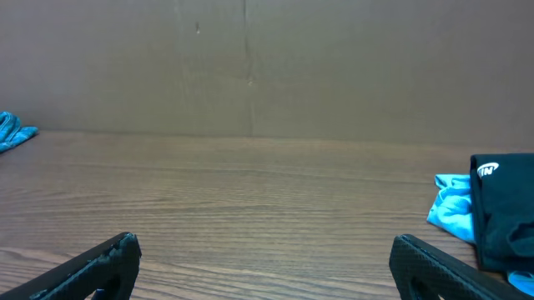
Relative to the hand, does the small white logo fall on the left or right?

right

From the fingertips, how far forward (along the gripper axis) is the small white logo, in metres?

0.234

